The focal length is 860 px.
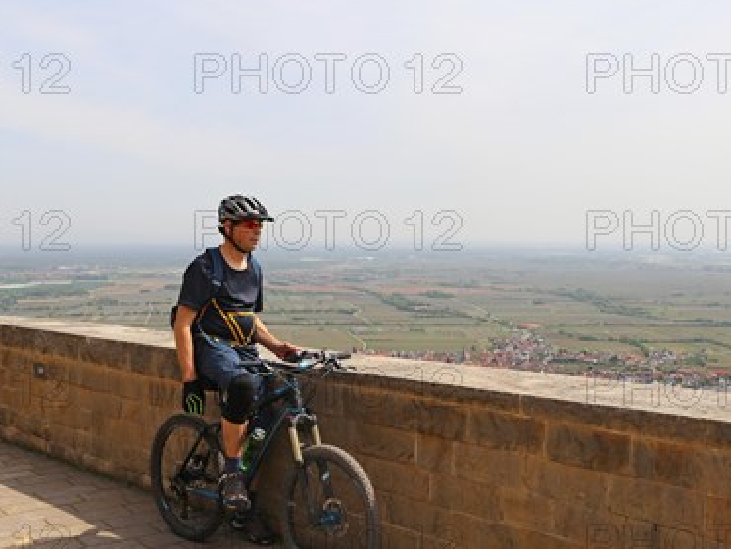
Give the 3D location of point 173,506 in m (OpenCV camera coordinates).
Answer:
(-1.19, 1.44, 5.35)

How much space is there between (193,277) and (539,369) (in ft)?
6.51

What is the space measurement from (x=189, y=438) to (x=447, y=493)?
188 centimetres

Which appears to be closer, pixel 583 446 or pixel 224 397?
pixel 583 446

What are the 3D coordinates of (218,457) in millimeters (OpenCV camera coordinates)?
(-868, 1086, 5123)

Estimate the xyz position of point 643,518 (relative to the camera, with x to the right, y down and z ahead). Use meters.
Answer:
(1.13, 0.99, 3.47)

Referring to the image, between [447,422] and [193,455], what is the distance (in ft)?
5.99

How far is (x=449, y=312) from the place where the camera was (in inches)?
2133

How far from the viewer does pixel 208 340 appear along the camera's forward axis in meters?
4.83

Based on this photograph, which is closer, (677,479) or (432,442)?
(677,479)

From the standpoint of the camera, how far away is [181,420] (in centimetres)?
539

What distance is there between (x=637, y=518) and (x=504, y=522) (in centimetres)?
69

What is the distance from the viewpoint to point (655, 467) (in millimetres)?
3427

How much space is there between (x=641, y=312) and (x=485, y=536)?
210 ft

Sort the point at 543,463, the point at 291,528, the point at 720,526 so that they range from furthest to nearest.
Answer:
the point at 291,528 → the point at 543,463 → the point at 720,526

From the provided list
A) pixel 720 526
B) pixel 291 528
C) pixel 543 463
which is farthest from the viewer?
pixel 291 528

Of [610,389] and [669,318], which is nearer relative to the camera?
[610,389]

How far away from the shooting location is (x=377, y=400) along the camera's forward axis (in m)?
4.54

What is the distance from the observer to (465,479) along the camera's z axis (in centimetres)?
414

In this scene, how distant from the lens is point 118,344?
247 inches

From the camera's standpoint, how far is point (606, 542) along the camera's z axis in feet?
11.8

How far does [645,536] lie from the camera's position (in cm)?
346

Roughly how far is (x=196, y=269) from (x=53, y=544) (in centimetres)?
187
